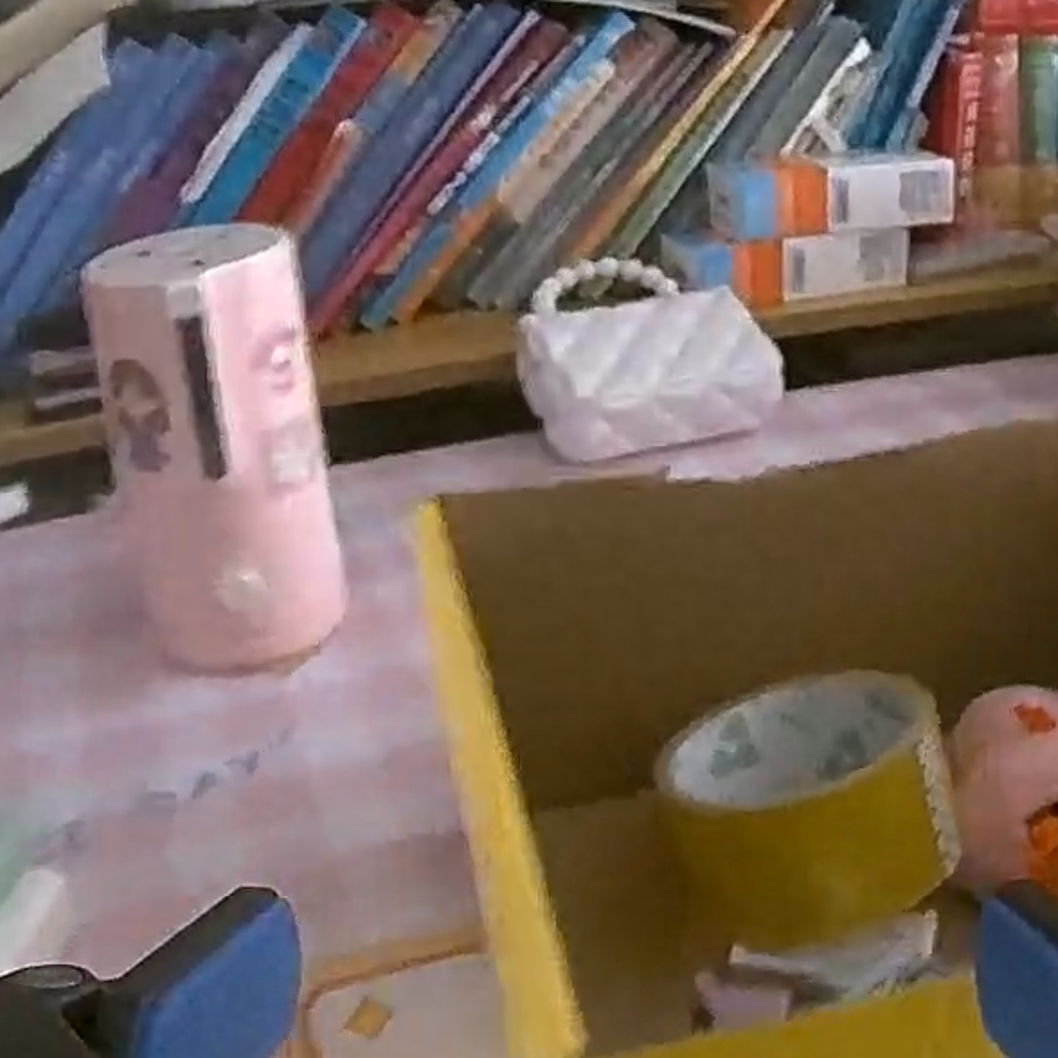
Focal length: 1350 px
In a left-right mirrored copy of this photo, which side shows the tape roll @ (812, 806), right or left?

Left.

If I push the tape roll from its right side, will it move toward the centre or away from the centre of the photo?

Toward the centre.

